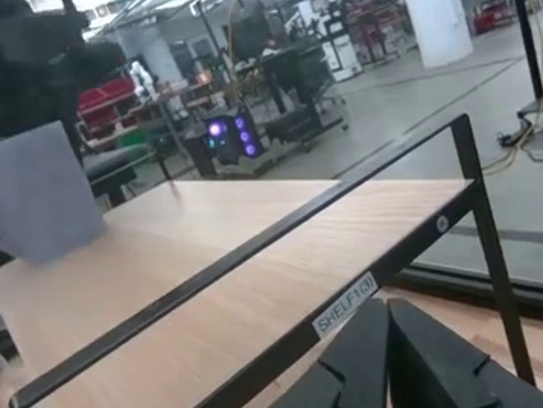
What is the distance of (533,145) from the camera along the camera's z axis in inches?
116.03

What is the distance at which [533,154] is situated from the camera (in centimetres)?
282.8

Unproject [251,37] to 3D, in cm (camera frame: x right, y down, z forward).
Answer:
(-16.2, -151.4, 463.4)

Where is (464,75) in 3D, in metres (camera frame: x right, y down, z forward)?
(1.884, -1.256, 4.658)

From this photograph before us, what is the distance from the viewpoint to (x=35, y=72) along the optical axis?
1.406 ft

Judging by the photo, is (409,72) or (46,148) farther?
(409,72)

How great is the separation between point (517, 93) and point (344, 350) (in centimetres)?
427.6

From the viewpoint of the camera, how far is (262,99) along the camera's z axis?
4.752 metres

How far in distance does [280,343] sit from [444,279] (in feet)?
0.913

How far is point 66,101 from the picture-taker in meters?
0.449

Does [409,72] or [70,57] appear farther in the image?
[409,72]

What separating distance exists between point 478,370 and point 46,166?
40.5cm

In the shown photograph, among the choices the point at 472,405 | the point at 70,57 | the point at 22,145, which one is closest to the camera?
the point at 472,405

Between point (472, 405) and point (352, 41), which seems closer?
point (472, 405)

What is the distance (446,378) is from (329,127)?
15.759 feet

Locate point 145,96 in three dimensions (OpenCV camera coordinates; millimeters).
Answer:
(-1093, -941, 4585)

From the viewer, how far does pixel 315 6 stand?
4.686 metres

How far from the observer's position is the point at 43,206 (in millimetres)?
414

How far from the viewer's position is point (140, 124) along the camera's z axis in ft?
15.188

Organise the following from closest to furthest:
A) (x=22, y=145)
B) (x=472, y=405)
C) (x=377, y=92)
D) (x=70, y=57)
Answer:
1. (x=472, y=405)
2. (x=22, y=145)
3. (x=70, y=57)
4. (x=377, y=92)

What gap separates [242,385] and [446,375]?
4.34 inches

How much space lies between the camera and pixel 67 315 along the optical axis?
28.2 centimetres

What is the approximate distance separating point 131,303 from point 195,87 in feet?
14.961
